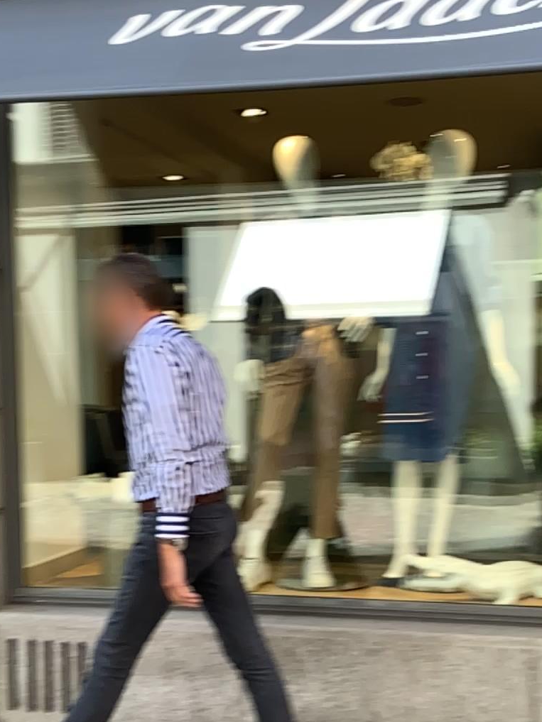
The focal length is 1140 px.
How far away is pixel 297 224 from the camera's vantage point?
4.93 metres

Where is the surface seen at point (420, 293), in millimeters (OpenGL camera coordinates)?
(615, 276, -4709)

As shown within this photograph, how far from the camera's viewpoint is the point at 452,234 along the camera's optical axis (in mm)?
4618

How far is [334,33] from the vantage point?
3711 millimetres

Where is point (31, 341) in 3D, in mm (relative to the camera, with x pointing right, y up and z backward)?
(-1042, 82, -5019)

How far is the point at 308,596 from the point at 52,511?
1286mm

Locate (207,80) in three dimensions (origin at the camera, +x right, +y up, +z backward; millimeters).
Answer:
(-197, 870, -3636)

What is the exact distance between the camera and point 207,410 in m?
3.41

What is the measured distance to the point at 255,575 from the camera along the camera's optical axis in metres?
4.72

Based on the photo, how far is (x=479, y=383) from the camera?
471 cm

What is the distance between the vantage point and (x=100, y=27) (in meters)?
4.14

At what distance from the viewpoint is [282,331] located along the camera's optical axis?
15.8 feet

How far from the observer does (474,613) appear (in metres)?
4.11
